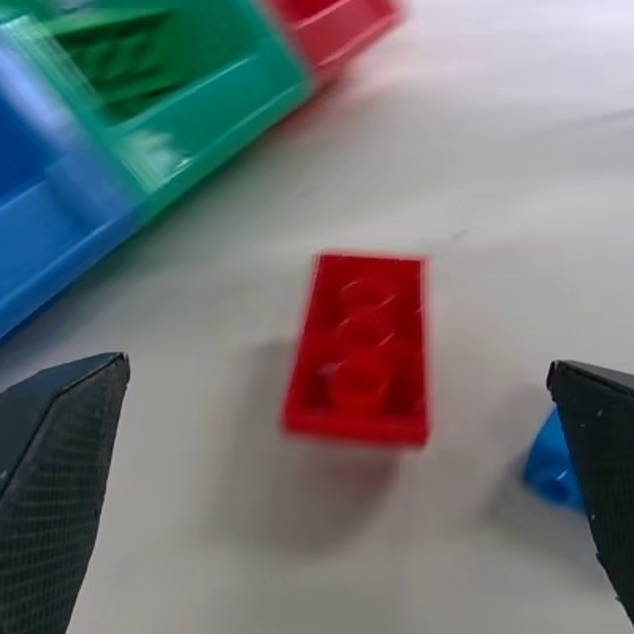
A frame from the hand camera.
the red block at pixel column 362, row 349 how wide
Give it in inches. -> ~1.2 inches.
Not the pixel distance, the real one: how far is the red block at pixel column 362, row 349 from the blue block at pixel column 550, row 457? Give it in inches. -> ~1.9 inches.
